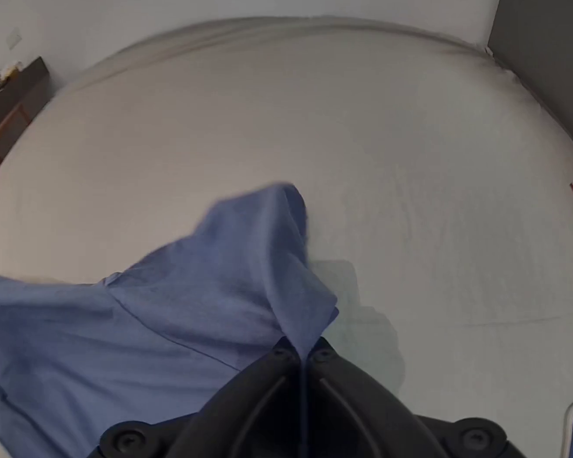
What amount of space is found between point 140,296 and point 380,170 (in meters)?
0.303

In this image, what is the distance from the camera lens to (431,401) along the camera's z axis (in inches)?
6.31

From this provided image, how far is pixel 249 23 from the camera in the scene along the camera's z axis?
0.707 m

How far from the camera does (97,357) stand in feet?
0.611

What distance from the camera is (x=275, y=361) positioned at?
87 millimetres

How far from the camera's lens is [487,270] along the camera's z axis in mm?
214

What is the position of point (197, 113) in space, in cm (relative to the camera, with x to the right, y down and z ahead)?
(-15.9, -20.3, 39.2)

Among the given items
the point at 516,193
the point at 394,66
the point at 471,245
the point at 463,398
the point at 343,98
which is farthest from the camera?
the point at 394,66

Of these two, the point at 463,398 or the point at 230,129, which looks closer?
the point at 463,398

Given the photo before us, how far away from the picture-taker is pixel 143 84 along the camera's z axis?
516 millimetres

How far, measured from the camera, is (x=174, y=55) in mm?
606

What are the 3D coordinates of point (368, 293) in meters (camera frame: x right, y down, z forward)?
(0.077, 0.061, 0.219)

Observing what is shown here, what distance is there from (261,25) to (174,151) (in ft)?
2.288

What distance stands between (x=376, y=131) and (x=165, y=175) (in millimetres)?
309

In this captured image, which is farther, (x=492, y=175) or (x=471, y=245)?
(x=492, y=175)

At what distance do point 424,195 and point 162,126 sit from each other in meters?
0.433

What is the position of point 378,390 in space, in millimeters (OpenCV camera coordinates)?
(29, 52, 66)

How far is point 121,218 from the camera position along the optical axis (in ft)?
0.947

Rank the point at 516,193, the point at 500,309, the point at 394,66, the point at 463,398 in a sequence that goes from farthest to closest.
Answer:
the point at 394,66 > the point at 516,193 > the point at 500,309 > the point at 463,398

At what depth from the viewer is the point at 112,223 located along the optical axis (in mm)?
287

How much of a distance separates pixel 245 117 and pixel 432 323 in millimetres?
379

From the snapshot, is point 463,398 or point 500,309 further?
point 500,309

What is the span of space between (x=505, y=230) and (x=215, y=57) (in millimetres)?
723
